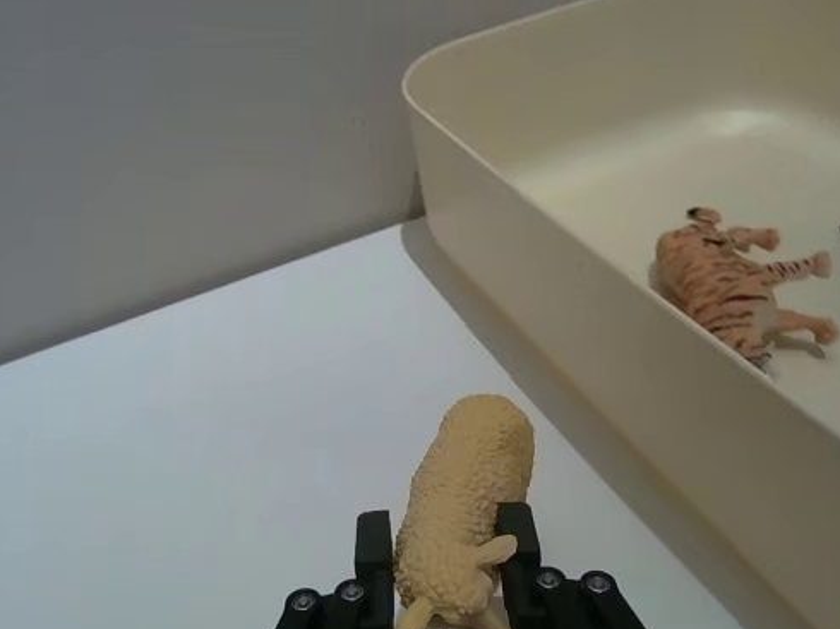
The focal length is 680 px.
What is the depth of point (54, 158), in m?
0.249
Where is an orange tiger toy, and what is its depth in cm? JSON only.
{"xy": [724, 288], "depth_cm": 24.0}
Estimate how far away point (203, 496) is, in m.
0.234
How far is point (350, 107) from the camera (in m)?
0.294
